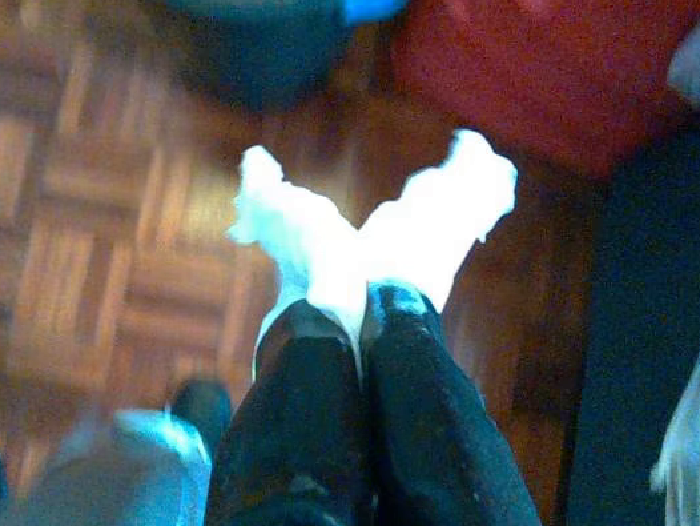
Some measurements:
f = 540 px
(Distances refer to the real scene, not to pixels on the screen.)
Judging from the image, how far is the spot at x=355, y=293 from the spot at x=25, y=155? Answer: 26.9 inches
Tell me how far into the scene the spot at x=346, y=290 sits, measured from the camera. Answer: 3.2 inches
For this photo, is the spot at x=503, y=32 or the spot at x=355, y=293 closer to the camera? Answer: the spot at x=355, y=293
